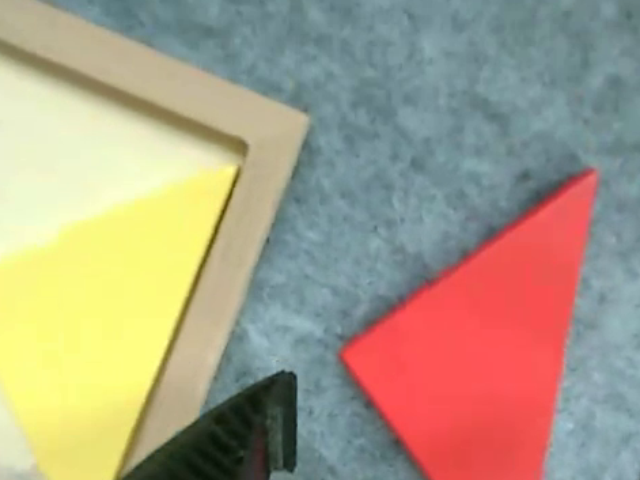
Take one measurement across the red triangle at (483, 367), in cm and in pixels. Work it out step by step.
True span ≈ 4.7 cm
Endpoints: (347, 343), (559, 381)
Span in the image = √((559 − 347)² + (381 − 343)²) = 215 px
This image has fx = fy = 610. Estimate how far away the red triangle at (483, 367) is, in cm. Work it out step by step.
Depth = focal length × true span / span in the image = 610 × 4.7 / 215 = 13.3 cm
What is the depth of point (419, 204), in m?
0.14
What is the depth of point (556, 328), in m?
0.13
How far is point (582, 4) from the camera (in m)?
0.13
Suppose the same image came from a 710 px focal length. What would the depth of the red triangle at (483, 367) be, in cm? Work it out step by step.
Depth = focal length × true span / span in the image = 710 × 4.7 / 215 = 15.5 cm
